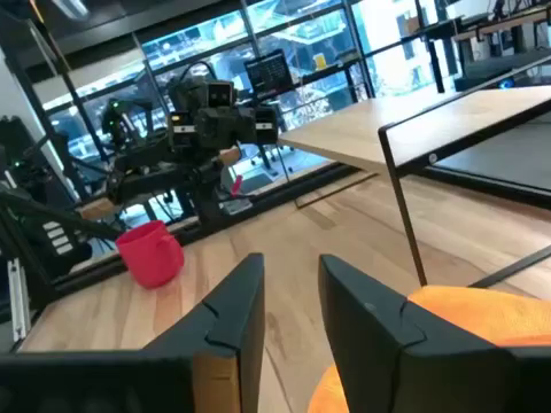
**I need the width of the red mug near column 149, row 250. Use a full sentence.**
From the image, the width of the red mug near column 149, row 250 is estimated at 9.0cm.

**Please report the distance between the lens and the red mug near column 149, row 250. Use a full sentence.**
From the lens, the red mug near column 149, row 250 is about 59.7cm away.

